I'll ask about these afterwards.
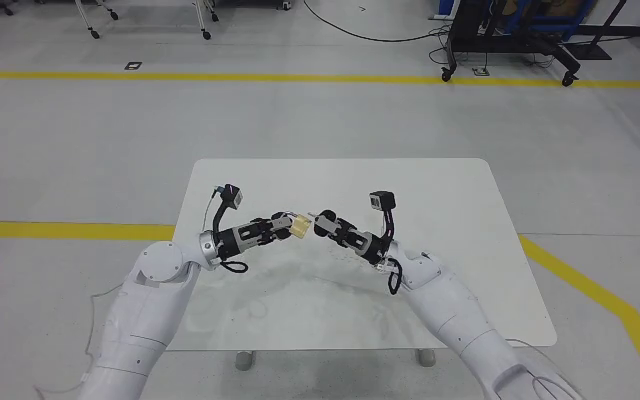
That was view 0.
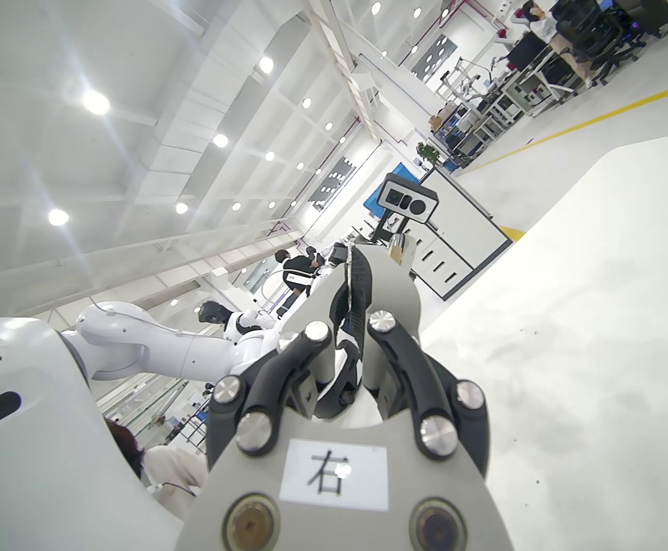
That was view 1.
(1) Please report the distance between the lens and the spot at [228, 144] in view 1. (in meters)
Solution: ~3.95 meters.
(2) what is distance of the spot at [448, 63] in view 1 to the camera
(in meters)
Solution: ~5.58 meters.
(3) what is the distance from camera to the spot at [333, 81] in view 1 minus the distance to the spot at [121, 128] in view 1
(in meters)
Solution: ~2.29 meters.
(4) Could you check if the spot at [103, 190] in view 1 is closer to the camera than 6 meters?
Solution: Yes.
